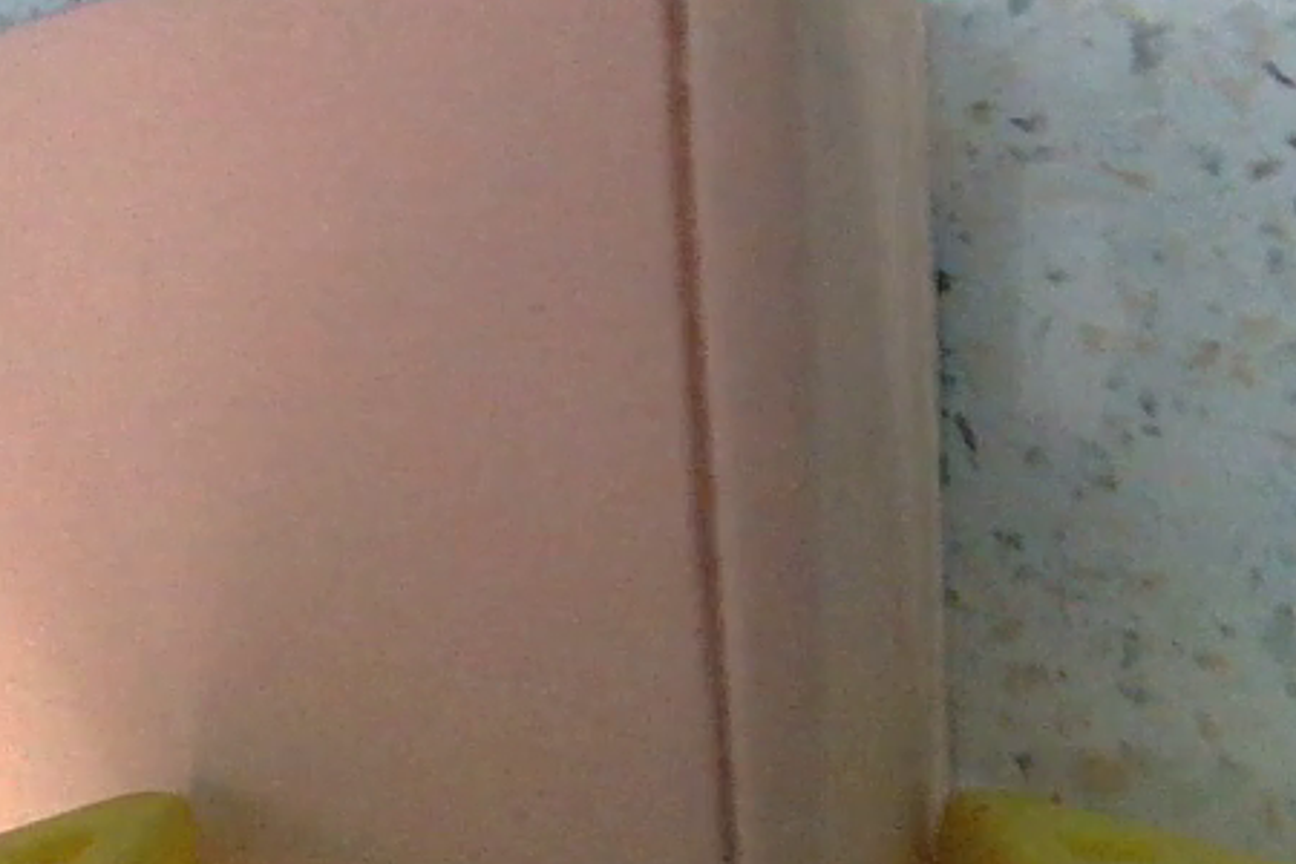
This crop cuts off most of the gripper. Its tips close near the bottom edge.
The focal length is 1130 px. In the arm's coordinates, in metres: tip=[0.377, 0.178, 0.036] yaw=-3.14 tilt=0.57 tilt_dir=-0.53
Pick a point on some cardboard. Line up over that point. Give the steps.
Cardboard: pixel (326, 387)
Going straight down, the gripper lands at: (568, 847)
Gap right in the picture ≈ -0.009 m
Gap up in the picture ≈ 0.040 m
Picture right, in the arm's axes = (cos(yaw), sin(yaw)) = (cos(-3.14), sin(-3.14)) = (-1.000, -0.002)
Picture up, in the arm's axes = (-sin(yaw), cos(yaw)) = (0.002, -1.000)
Move = gap right × picture right + gap up × picture up = -0.009 × (-1.000, -0.002) + 0.040 × (0.002, -1.000) = (0.009, -0.040) m
Goal = tip + move = (0.377, 0.178) + (0.009, -0.040) = (0.386, 0.138) m
Length of the move = √(0.009² + (-0.040)²) = 0.041 m
Lined up already (within 0.02 m)? 0.041 ≥ 0.02, so no
